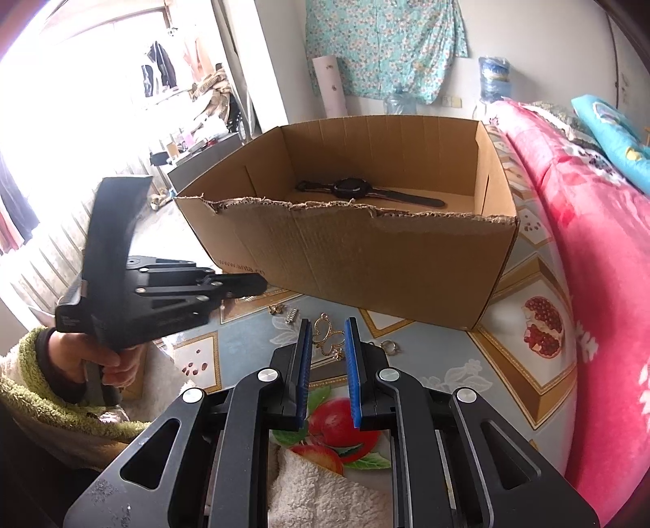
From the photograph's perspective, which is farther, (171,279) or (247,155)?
(247,155)

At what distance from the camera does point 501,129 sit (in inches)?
21.07

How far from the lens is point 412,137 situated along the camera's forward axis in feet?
0.93

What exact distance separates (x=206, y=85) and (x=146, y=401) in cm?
235.9

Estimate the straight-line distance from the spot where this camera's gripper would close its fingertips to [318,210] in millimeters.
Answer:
74

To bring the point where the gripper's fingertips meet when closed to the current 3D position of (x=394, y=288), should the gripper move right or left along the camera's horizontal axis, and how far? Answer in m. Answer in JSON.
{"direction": "right", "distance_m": 0.044}

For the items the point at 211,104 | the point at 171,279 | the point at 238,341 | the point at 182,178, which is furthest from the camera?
the point at 211,104

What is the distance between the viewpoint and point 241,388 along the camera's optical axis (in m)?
0.07

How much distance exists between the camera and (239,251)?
0.771ft

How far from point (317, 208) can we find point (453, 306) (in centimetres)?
11.7

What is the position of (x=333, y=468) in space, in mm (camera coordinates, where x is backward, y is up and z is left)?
(-130, -137, -1)

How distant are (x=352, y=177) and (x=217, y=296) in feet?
0.92

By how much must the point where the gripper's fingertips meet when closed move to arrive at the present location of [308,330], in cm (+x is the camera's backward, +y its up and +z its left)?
(1.8, 0.8, 1.2)

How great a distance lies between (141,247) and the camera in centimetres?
146.8

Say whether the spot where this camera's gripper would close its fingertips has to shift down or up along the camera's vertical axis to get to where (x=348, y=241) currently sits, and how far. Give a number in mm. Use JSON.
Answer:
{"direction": "up", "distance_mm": 53}

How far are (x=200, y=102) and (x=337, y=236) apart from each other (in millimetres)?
2263

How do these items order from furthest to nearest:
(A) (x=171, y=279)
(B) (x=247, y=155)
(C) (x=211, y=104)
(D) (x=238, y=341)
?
(C) (x=211, y=104) > (B) (x=247, y=155) > (D) (x=238, y=341) > (A) (x=171, y=279)

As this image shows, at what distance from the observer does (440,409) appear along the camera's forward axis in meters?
0.06

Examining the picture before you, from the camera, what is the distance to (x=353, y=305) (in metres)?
0.22

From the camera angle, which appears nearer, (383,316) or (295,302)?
(383,316)

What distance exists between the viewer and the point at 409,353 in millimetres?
181

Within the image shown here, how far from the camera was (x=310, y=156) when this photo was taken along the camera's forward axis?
369mm

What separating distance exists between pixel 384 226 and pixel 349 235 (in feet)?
0.09

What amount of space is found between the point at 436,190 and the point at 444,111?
75.81 inches

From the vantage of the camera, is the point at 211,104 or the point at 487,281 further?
the point at 211,104

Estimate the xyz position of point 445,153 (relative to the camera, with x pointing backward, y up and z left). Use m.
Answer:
(-0.276, 0.147, -0.147)

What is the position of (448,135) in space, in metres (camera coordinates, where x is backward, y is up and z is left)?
(-0.257, 0.164, -0.145)
